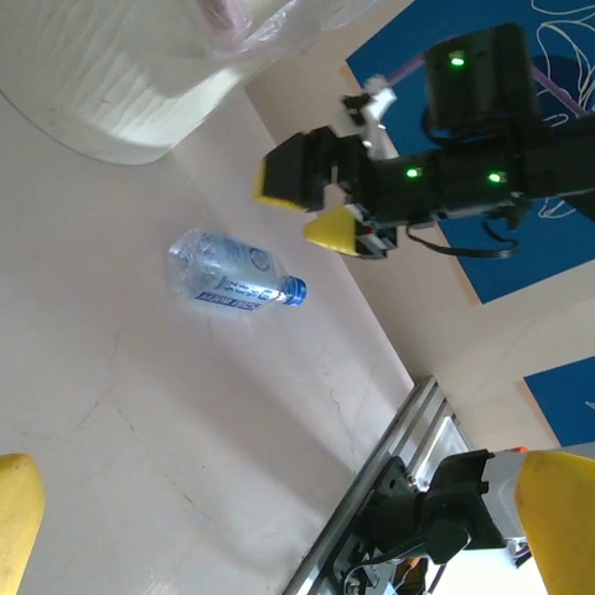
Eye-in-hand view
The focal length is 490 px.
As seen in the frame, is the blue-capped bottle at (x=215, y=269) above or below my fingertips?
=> In the frame, the blue-capped bottle at (x=215, y=269) is above the fingertips.
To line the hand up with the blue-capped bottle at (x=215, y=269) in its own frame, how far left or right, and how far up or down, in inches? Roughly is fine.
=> Go 2in left and 4in down.
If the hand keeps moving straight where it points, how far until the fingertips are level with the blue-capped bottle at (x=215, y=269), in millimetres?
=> Roughly 343mm.
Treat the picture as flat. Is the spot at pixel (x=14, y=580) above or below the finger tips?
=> In the picture, the spot at pixel (x=14, y=580) is below the finger tips.
